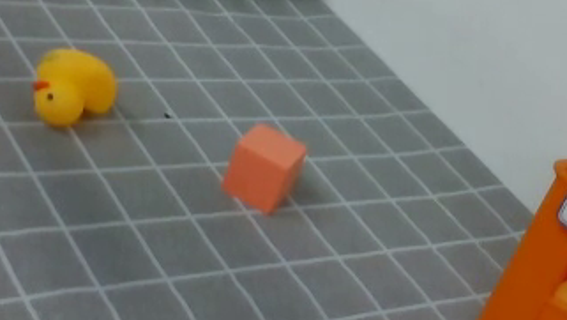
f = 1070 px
Which side of the frame should the arm head for if it wants to avoid the duck: left or right?
Options: right | left
right
After spinning the image half a turn, is the duck on the right-hand side?
Options: no | yes
yes
